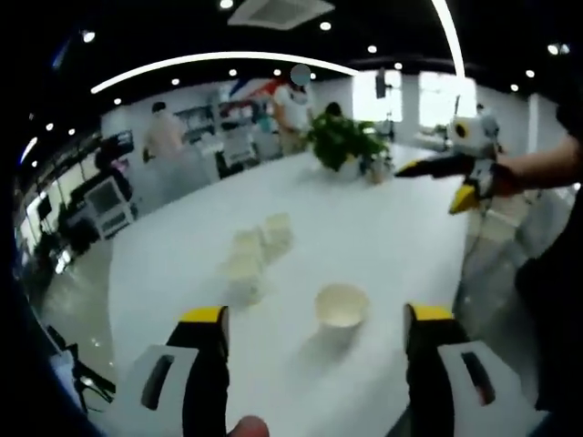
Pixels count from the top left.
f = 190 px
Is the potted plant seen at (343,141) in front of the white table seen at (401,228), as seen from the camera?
No.
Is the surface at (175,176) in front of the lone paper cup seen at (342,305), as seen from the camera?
No.
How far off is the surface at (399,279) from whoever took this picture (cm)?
Roughly 37.6 cm.
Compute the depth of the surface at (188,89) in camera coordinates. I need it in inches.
Roughly 126.2 in.
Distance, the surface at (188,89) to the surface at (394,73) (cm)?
Roughly 540.8 cm.
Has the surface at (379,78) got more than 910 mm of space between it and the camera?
Yes.
